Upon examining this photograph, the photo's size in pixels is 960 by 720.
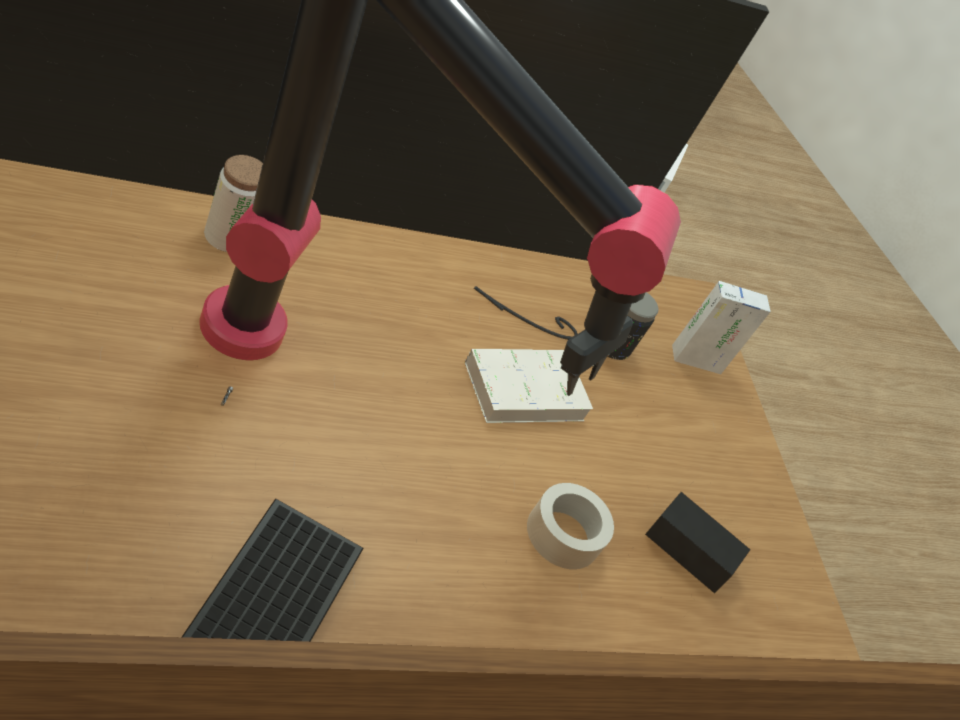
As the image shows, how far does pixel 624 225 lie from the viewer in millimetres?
1337

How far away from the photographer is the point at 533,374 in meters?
1.802

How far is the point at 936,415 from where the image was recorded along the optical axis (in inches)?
147.62

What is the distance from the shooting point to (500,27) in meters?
2.090

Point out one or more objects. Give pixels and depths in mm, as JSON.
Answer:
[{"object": "box", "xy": [698, 542], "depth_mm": 1672}]

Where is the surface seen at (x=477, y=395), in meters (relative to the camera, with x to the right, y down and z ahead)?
(-0.004, 0.053, 1.773)

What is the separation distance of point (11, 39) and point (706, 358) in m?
1.279

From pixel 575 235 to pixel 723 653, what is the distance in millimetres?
1128

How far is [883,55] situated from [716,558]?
311.6 cm

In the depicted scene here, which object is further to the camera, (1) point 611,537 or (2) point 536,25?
(2) point 536,25

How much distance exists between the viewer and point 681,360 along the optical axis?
1.997 metres

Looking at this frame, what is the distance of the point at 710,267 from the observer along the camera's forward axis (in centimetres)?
382.2

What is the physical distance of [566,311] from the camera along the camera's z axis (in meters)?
1.979

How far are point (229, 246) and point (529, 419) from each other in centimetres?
52.7

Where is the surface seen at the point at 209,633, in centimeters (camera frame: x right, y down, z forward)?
(-30.9, 31.3, 134.5)

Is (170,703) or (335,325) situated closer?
(170,703)

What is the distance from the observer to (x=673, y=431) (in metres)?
1.883

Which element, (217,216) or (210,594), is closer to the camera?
(210,594)
